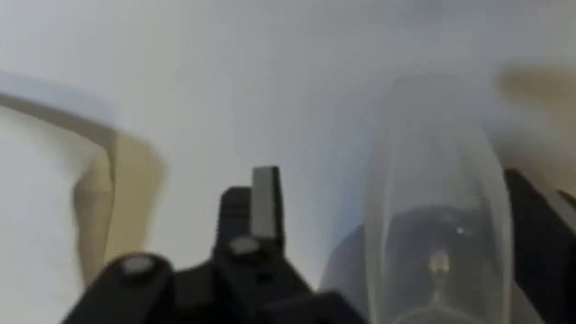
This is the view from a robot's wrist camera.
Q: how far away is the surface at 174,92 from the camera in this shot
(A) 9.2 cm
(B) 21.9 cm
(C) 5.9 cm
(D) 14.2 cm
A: (B)
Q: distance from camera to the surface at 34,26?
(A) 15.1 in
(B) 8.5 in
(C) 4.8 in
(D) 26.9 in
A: (B)
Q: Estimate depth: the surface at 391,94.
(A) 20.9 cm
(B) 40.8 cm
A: (A)
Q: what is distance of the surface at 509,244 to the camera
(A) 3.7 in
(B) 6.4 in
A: (B)
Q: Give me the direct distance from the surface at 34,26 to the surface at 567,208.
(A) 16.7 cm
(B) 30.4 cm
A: (A)
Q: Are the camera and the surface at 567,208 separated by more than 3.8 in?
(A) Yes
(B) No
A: (A)
